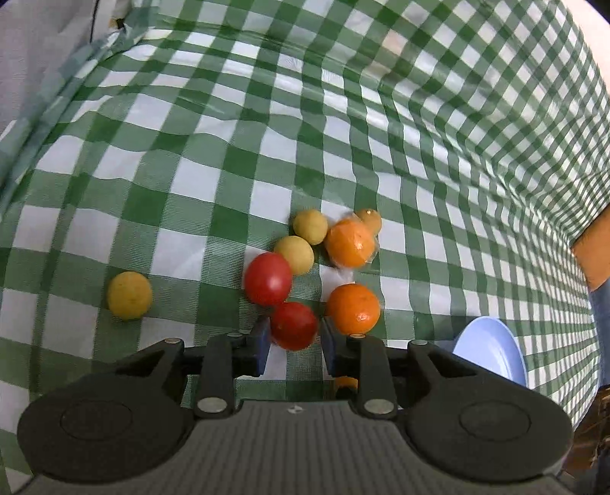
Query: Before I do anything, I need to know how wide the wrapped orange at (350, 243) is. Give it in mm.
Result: 40 mm.
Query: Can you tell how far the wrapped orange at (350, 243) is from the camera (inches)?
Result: 8.2 in.
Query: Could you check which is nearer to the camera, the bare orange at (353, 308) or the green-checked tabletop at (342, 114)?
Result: The bare orange.
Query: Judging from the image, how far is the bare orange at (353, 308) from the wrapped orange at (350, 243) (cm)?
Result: 5.0 cm.
